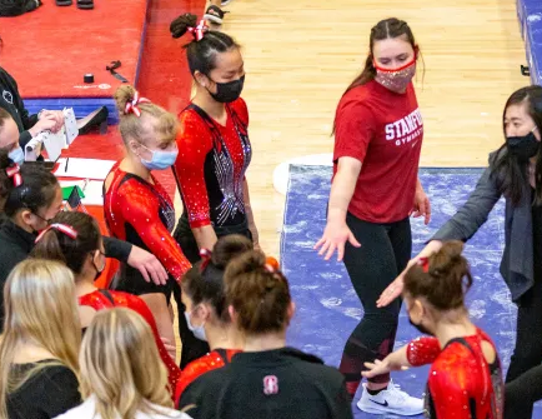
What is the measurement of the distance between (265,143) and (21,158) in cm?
619

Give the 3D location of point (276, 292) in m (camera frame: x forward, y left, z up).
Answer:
(6.36, -0.01, -0.20)

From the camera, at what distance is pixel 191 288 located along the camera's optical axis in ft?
22.9

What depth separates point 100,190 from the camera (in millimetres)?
13106

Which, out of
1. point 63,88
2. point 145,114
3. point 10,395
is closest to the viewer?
point 10,395

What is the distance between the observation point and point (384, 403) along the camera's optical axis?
10.2 metres

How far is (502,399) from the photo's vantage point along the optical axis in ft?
23.0

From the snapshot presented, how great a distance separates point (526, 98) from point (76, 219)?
5.89 feet

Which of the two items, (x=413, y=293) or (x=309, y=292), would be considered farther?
(x=309, y=292)

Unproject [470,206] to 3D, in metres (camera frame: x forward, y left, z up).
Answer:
(8.78, -0.68, 0.01)

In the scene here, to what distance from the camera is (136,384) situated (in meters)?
5.99

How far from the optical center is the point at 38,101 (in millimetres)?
14977

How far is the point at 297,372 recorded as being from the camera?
6.24m

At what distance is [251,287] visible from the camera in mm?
6350

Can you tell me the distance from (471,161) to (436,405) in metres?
8.22

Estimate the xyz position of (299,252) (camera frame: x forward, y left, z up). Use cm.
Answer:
(1238, -14, -21)

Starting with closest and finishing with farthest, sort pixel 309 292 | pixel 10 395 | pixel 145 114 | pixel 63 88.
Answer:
pixel 10 395, pixel 145 114, pixel 309 292, pixel 63 88

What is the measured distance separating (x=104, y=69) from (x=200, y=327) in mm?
8692

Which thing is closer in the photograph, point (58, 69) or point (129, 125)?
point (129, 125)

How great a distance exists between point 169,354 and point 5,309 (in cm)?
164

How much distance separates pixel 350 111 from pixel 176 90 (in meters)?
7.29

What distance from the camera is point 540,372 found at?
24.1ft

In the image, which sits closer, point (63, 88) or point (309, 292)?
point (309, 292)
